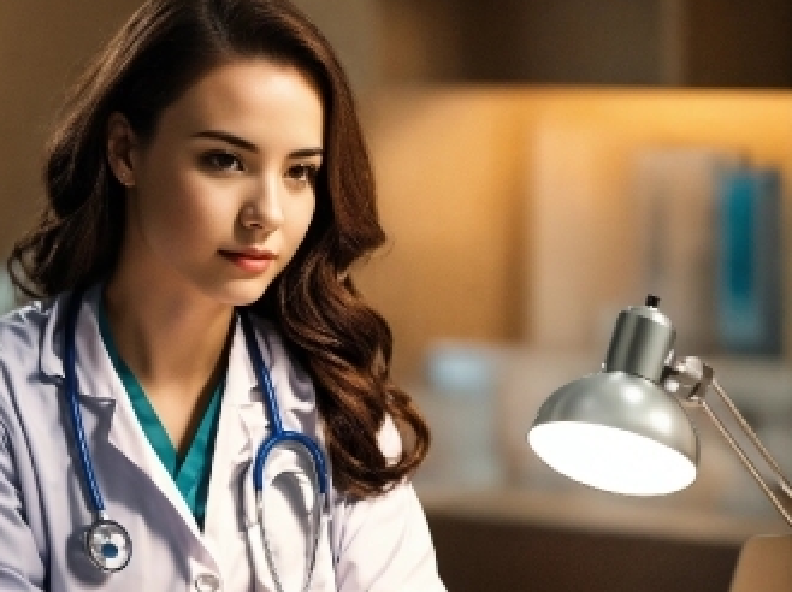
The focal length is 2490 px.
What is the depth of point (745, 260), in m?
4.605
